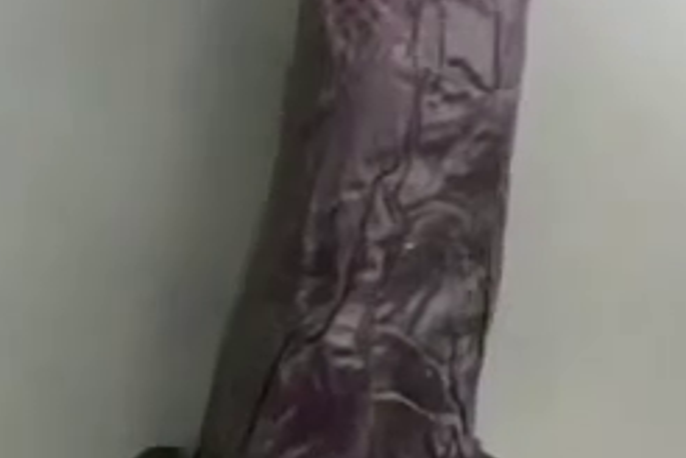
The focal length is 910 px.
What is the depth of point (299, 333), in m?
0.082
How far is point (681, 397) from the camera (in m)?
0.113
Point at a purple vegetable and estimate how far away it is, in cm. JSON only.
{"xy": [341, 406], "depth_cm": 8.2}
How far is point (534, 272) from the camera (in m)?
0.106
